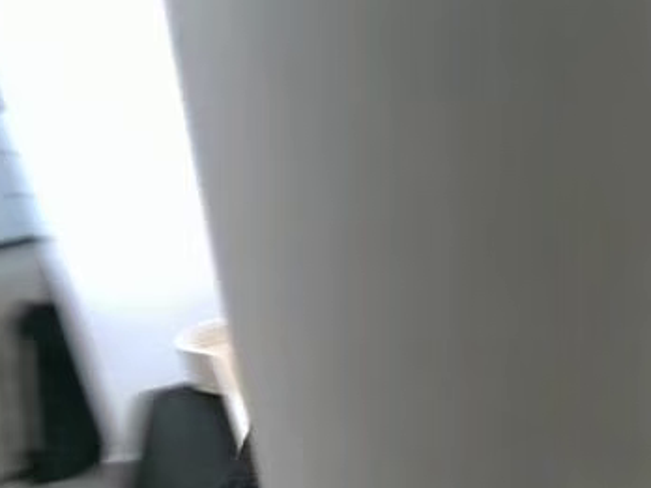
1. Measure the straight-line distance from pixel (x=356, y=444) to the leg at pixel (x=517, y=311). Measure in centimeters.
1.6 centimeters
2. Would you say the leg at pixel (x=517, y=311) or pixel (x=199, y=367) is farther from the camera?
Pixel (x=199, y=367)
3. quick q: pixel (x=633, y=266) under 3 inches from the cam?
Yep
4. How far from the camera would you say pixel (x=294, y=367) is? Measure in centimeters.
5.7 centimeters
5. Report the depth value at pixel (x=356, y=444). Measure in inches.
2.2 inches
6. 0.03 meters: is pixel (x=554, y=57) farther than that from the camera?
Yep
